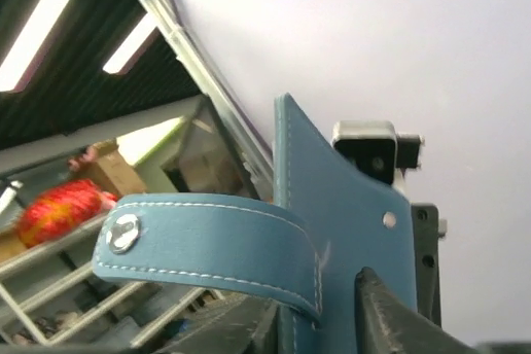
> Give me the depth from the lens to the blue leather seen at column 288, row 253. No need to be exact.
5 in
